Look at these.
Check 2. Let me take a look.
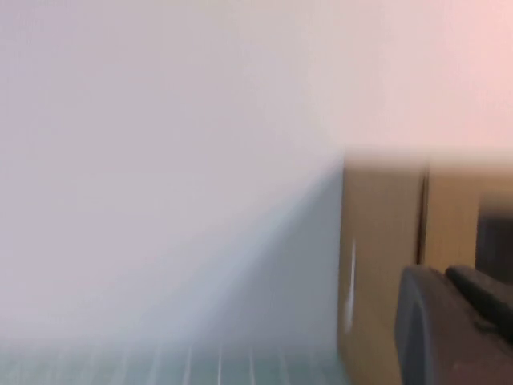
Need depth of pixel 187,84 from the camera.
61.7 cm

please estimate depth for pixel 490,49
63.8 cm

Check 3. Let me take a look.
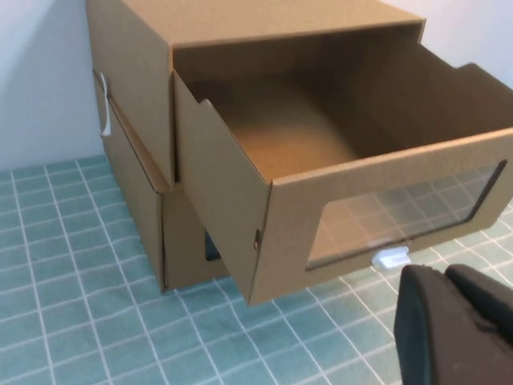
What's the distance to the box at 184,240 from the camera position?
51.1 cm

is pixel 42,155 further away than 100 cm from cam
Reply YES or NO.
NO

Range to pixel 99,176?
73.6 cm

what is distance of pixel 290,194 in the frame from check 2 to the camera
64.9 cm

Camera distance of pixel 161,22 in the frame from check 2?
60.0 cm

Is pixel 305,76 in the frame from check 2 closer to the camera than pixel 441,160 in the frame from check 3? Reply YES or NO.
NO

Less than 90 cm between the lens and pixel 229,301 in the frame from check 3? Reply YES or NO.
YES

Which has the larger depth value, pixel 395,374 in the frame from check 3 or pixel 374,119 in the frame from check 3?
Pixel 374,119 in the frame from check 3

